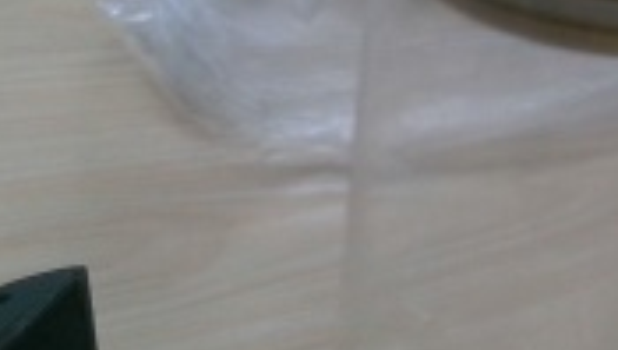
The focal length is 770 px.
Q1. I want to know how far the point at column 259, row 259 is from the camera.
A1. 26.0cm.

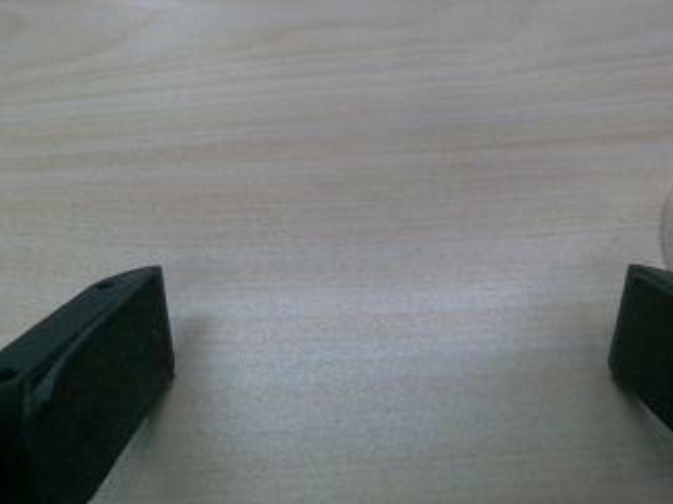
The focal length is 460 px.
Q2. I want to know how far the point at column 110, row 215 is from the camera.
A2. 11.5cm.

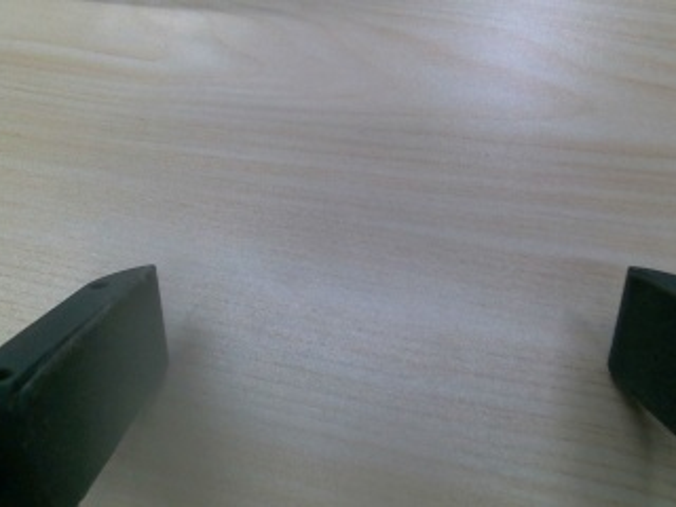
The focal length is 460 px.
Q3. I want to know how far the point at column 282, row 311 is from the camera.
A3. 12.3cm.

